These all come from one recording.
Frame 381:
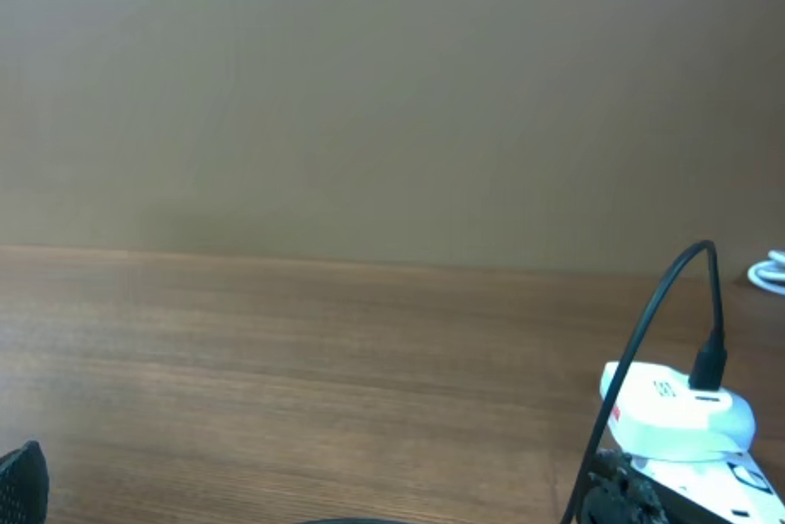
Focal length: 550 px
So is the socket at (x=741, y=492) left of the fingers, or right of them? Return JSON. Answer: {"answer": "right"}
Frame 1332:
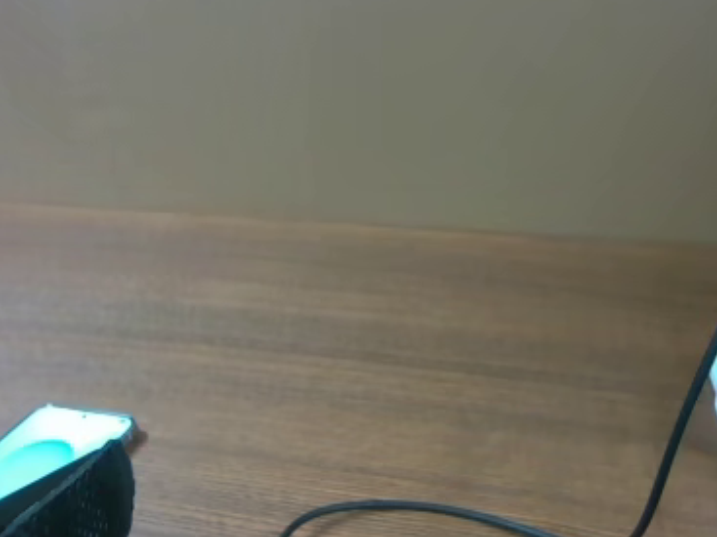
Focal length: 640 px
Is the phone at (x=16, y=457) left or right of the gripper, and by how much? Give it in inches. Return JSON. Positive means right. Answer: {"right_in": -9.2}
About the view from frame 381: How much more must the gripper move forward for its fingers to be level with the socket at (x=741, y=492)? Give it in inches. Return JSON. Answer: {"answer_in": 5.9}
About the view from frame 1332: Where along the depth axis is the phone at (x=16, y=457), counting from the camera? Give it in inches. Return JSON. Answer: {"answer_in": 13.7}
